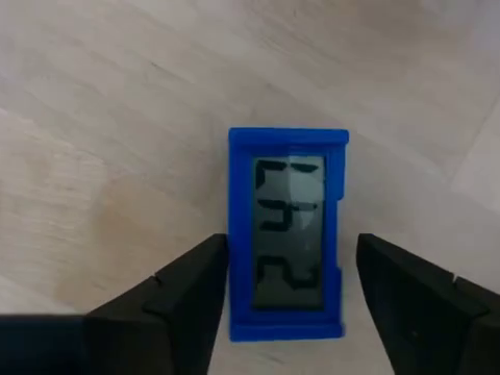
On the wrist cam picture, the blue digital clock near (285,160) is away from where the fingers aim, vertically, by three centimetres up.
